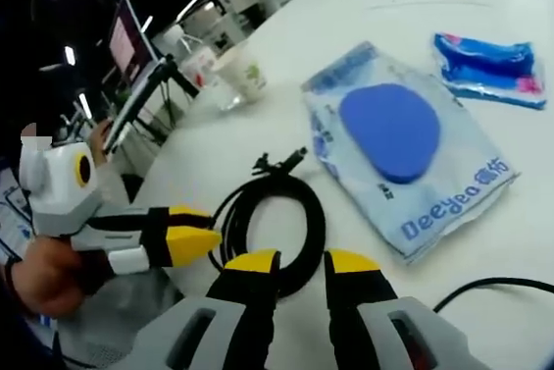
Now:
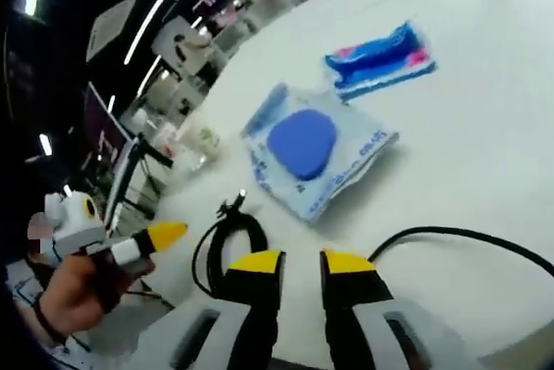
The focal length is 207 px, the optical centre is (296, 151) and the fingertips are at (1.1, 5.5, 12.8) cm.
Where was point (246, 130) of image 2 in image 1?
[311, 82]
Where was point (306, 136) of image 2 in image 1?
[400, 123]
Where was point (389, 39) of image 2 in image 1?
[507, 52]
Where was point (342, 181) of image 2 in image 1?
[457, 213]
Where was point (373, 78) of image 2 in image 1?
[484, 84]
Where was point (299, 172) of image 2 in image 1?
[385, 168]
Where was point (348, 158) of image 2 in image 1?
[459, 178]
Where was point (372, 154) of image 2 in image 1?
[493, 188]
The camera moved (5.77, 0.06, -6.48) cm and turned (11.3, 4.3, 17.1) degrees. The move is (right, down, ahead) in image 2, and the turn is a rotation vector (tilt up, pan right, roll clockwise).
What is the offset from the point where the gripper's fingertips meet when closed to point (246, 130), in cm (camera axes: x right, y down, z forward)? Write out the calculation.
In image 1: (311, 82)
Lens distortion: small
With the camera's turn undone = (311, 82) rotated by (-11.3, -4.3, -17.1) degrees = (281, 125)
Disparity in x = 281 - 246 = 35 px
Pixels from centre = 281 - 296 = -15 px
Depth = (focal length × move right - pixels from centre × move ahead) / disparity = (207 × 5.77 - (-15) × (-6.48)) / 35 = (1194.39 - 97.2) / 35 = 1097.19 / 35 = 31.3 cm
Right of the camera ≈ -7.7 cm
Down from the camera ≈ -3.4 cm
Offset = (right, down, depth) - fingertips = (-7.7, -3.4, 31.3) - (1.1, 5.5, 12.8) = (-8.8, -8.9, 18.5) cm
Would closing now pinch that exact spot? no
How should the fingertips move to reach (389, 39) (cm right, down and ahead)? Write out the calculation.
In image 1: (507, 52)
Lens distortion: too large to triangulate
Depth by eye ≈ 21.1 cm
Right of the camera ≈ 11.6 cm
Down from the camera ≈ -13.9 cm
Offset = (right, down, depth) - fingertips = (11.6, -13.9, 21.1) - (1.1, 5.5, 12.8) = (10.5, -19.4, 8.3) cm
Would closing now pinch that exact spot? no
